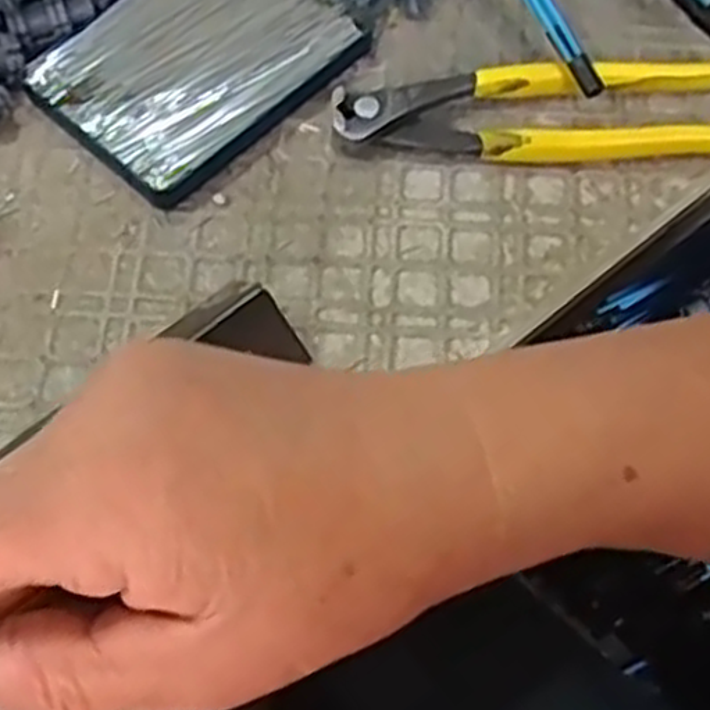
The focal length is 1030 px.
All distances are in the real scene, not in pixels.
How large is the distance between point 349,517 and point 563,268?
24.3cm

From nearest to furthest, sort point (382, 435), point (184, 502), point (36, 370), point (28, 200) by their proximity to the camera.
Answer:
point (184, 502) < point (382, 435) < point (36, 370) < point (28, 200)

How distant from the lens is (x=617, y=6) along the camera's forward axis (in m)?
0.481

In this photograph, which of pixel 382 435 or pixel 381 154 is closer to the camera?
pixel 382 435

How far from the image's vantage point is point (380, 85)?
45.6 centimetres

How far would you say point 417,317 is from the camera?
15.65 inches

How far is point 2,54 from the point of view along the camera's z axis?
44.1 centimetres

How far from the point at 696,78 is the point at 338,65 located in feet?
0.500

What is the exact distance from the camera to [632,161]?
0.434 metres

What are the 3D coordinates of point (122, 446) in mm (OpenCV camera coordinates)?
(-40, 16, 175)

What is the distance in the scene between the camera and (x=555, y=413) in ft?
0.730

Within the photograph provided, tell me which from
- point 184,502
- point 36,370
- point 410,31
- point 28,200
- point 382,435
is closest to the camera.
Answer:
point 184,502

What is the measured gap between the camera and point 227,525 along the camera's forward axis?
17.6 cm

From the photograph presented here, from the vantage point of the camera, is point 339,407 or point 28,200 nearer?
point 339,407

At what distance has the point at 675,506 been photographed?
23.0cm

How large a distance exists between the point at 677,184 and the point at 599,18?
10.0cm

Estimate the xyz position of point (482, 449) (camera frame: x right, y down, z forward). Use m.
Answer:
(0.026, 0.020, 0.212)

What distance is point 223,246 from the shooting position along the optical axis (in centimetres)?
41.4

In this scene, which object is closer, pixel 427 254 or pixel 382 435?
pixel 382 435

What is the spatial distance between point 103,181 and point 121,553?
0.286 m

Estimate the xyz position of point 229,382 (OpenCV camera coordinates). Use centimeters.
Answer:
(-2.5, 0.6, 20.2)

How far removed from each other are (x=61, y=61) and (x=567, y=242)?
9.08 inches

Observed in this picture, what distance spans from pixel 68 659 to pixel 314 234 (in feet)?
0.844
